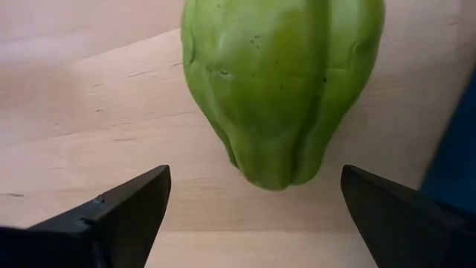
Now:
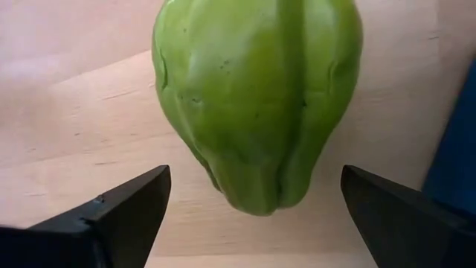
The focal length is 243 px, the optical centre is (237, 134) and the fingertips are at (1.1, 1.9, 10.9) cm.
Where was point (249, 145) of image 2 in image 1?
[271, 118]
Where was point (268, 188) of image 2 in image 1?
[283, 164]
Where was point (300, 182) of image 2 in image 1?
[312, 160]
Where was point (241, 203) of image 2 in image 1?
[257, 178]
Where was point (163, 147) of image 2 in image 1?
[179, 125]
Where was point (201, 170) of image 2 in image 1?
[216, 147]
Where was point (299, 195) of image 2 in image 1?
[311, 173]
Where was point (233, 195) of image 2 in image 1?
[249, 169]
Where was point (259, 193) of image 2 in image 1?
[275, 168]
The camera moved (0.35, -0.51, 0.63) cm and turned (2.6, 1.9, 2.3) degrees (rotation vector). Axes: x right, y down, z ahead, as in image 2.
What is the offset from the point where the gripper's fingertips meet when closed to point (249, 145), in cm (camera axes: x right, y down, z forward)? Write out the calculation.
Match in image 1: (271, 118)
Lens distortion: small
With the camera's turn undone = (271, 118) rotated by (-2.6, -1.9, -2.3) degrees = (262, 128)
Disparity in y = 128 - 145 = -17 px
Pixels from centre = 128 - 134 = -6 px
Depth = (focal length × move down - pixels from centre × move ahead) / disparity = (243 × (-0.51) - (-6) × 0.63) / (-17) = (-123.93 - (-3.78)) / (-17) = -120.15 / (-17) = 7.1 cm
Right of the camera = (x - centre x) × depth / focal length = (249 - 237) × 7.1 / 243 = 0.4 cm
Down from the camera = (y - centre y) × depth / focal length = (145 - 134) × 7.1 / 243 = 0.3 cm
Offset = (right, down, depth) - fingertips = (0.4, 0.3, 7.1) - (1.1, 1.9, 10.9) = (-0.7, -1.6, -3.8) cm
If I closed now, would that point be between the fingertips? no
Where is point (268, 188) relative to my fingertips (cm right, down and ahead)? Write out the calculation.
Match in image 1: (283, 164)
Lens distortion: small
With the camera's turn undone = (283, 164) rotated by (-2.6, -1.9, -2.3) degrees = (276, 173)
Disparity in y = 173 - 188 = -15 px
Pixels from centre = 173 - 134 = 39 px
Depth = (focal length × move down - pixels from centre × move ahead) / disparity = (243 × (-0.51) - 39 × 0.63) / (-15) = (-123.93 - 24.57) / (-15) = -148.5 / (-15) = 9.9 cm
Right of the camera = (x - centre x) × depth / focal length = (268 - 237) × 9.9 / 243 = 1.3 cm
Down from the camera = (y - centre y) × depth / focal length = (188 - 134) × 9.9 / 243 = 2.2 cm
Offset = (right, down, depth) - fingertips = (1.3, 2.2, 9.9) - (1.1, 1.9, 10.9) = (0.2, 0.3, -1.0) cm
If I closed now, would that point be between the fingertips? yes
